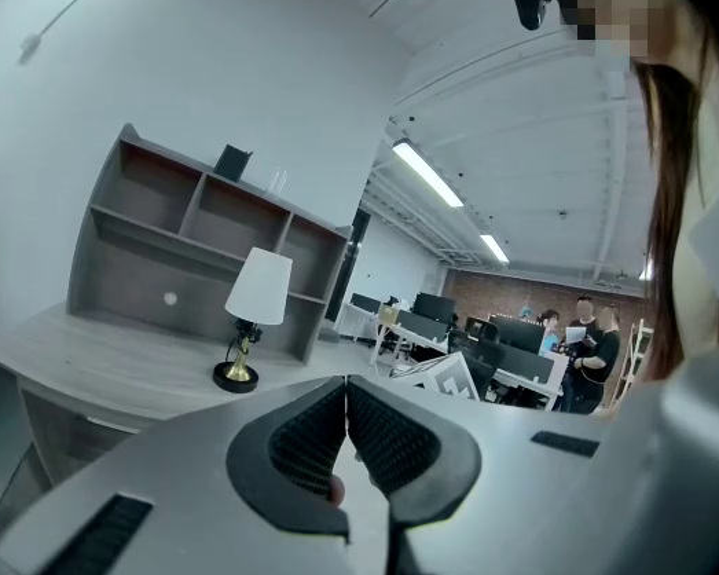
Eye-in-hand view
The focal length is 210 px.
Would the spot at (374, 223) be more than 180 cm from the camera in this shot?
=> Yes
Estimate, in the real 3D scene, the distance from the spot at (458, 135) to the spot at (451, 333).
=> 160 cm
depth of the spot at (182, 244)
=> 41 cm
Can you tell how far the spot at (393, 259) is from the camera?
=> 396 cm
